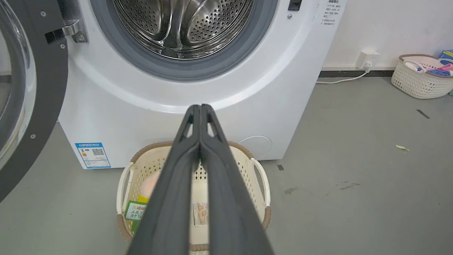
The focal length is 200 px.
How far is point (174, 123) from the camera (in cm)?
50.7
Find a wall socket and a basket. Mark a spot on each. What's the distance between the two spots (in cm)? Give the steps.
Wall socket: at (369, 56), depth ~ 101.7 cm
Basket: at (425, 85), depth ~ 94.0 cm
Gap in the image plane ~ 28.4 cm
Depth gap = 101.7 - 94.0 = 7.7 cm
Total distance = sqrt(gap in the image plane**2 + depth gap**2) = sqrt(28.4**2 + 7.7**2) = 29.4 cm
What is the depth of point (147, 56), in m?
0.433
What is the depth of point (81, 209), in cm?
52.9
